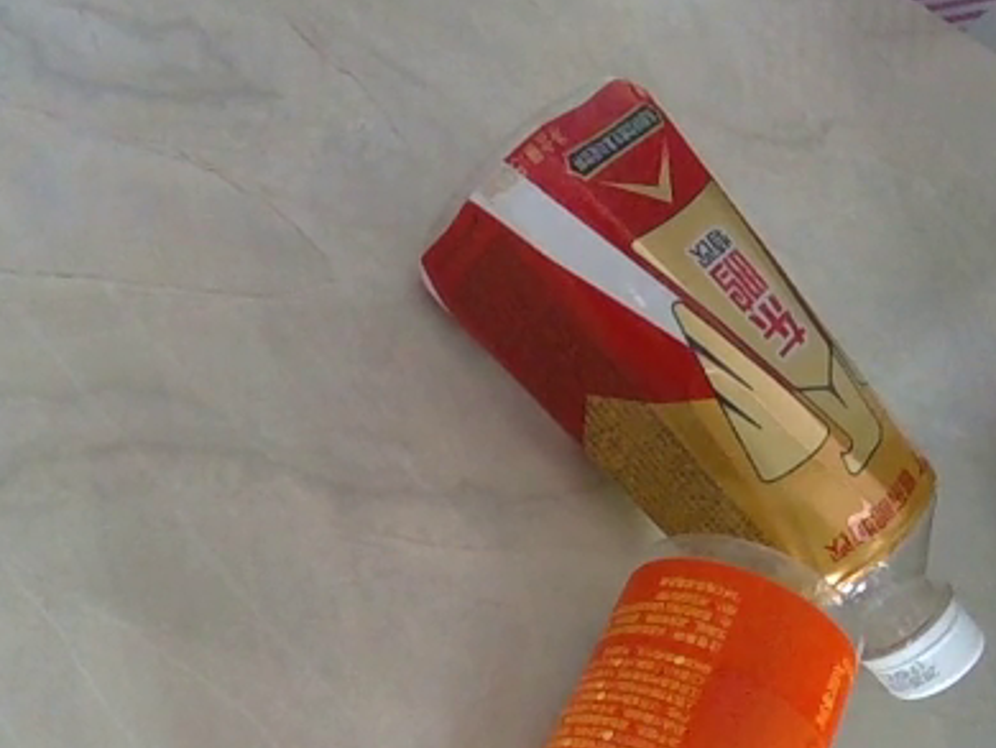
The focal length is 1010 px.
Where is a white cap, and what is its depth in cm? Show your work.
Pixel: (915, 670)
Opposite edges: (887, 687), (978, 624)
Size in the image = √((978 − 887)² + (687 − 624)²) = 111 px
Physical size ≈ 2.9 cm
Distance = focal length × physical size / size in the image = 1010 × 2.9 / 111 = 26.4 cm
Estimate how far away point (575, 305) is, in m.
0.24
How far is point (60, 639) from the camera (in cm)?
21.4
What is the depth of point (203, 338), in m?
0.25
